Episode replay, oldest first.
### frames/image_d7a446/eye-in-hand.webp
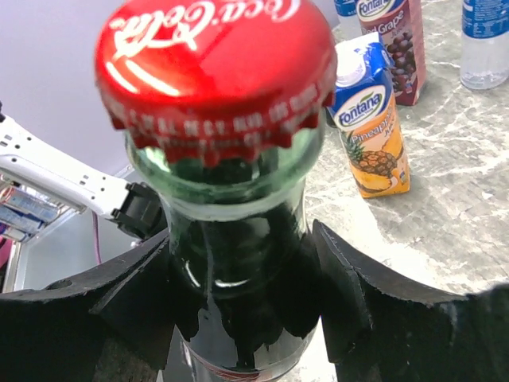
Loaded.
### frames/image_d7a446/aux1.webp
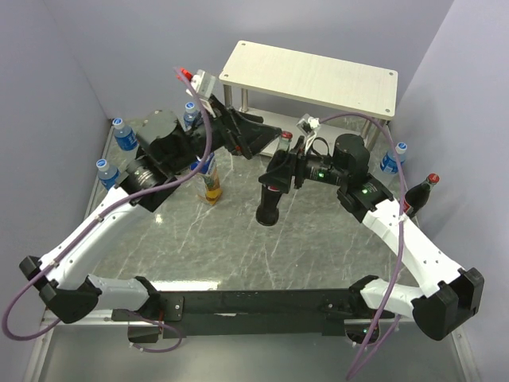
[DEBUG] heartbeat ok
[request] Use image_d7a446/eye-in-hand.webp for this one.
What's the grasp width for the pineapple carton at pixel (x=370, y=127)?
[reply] To grasp the pineapple carton at pixel (x=370, y=127), the gripper must open about 0.070 m.
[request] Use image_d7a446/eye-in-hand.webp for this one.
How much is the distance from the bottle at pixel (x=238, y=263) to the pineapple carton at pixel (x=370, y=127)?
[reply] Straight-line distance, the bottle at pixel (x=238, y=263) to the pineapple carton at pixel (x=370, y=127): 0.298 m.
